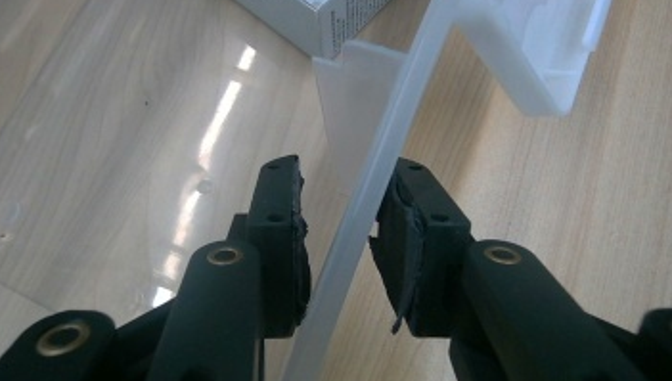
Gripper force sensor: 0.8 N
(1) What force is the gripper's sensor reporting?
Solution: The gripper's force sensor is reporting 0.8 N.
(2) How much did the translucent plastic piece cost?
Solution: I can't tell its price from a photo.
(3) Does the spot at pixel (165,314) sit beyond the 30 millimeters mark from the camera?
Solution: Yes.
(4) From where this photo was taken, how far away is the spot at pixel (561,140)? Roughly is fine.
Solution: 176 millimeters.
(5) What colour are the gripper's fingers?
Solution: The gripper's fingers are black.
(6) Which is closer to the camera if you compare the point located at (544,39) and the spot at pixel (234,148)?
Solution: The point located at (544,39).
(7) What distance separates the spot at pixel (357,368) from the spot at pixel (234,148)? Roughly is fine.
Solution: 103 millimeters.
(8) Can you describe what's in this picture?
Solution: A dark two-fingered gripper is positioned around the edge of a translucent plastic piece above a wood-grain surface, with part of a small box visible at the top.
